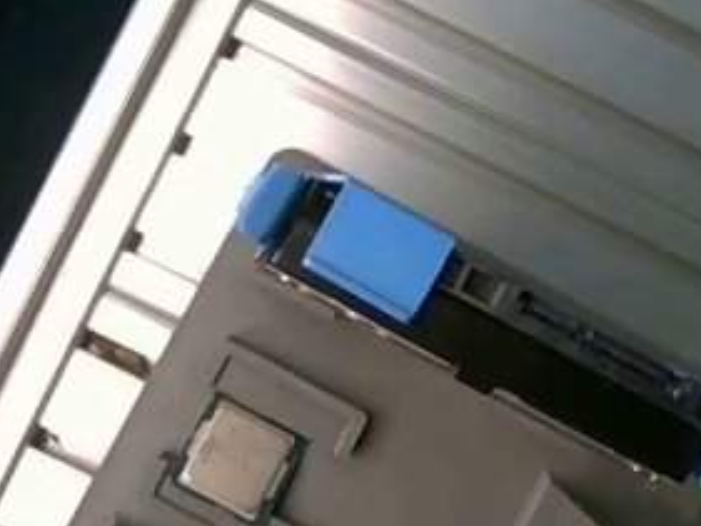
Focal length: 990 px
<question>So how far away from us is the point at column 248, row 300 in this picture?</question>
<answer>35.7 centimetres.</answer>
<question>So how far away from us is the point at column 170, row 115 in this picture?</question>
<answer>36.5 centimetres.</answer>
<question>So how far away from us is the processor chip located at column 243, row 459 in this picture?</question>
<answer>34.8 centimetres.</answer>
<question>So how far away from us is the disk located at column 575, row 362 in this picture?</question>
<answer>20.9 centimetres.</answer>
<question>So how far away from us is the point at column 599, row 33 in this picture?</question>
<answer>36.5 centimetres.</answer>
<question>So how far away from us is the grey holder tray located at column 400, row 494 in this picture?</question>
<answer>35.6 centimetres.</answer>
